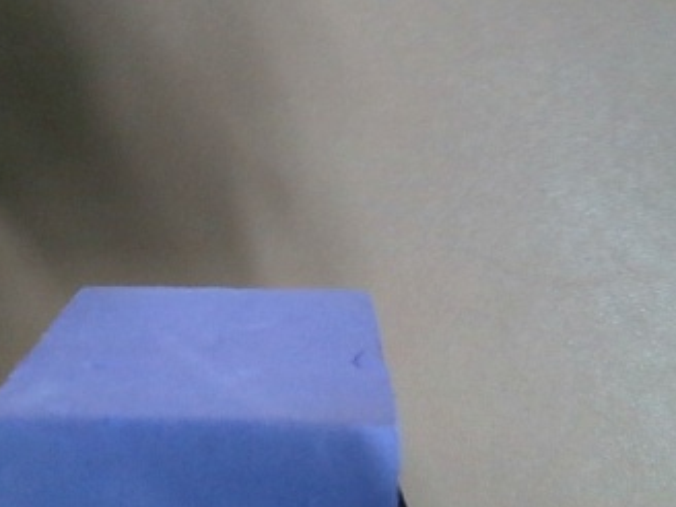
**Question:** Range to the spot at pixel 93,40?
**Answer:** 23.8 centimetres

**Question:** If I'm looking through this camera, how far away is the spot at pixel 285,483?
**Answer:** 11.1 centimetres

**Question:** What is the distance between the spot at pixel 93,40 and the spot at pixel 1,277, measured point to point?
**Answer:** 8.4 centimetres

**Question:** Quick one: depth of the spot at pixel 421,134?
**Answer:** 24.1 centimetres

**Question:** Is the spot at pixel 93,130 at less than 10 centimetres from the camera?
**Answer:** Nope

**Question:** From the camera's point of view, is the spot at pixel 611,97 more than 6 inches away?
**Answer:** Yep

